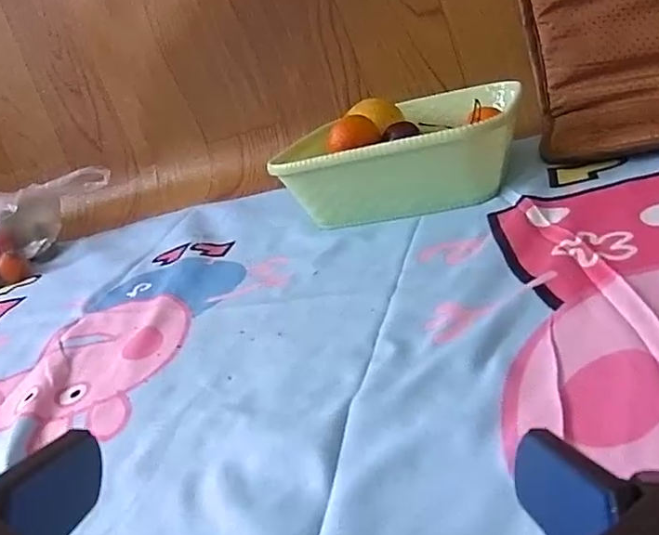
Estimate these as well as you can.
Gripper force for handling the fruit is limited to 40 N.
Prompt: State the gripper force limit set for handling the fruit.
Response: The gripper force limit is 40 N.

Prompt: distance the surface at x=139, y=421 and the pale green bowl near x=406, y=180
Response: About 225 mm, straight-line.

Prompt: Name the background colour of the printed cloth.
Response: Light blue

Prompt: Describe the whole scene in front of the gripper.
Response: A light container holding several pieces of fruit sits on a cloth printed with cartoon pigs. Behind it is a wood-grain surface, with a brown padded item at the upper right and a clear plastic bag at the left edge. The tips of two gripper fingers show at the bottom corners.

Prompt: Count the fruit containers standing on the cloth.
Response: One

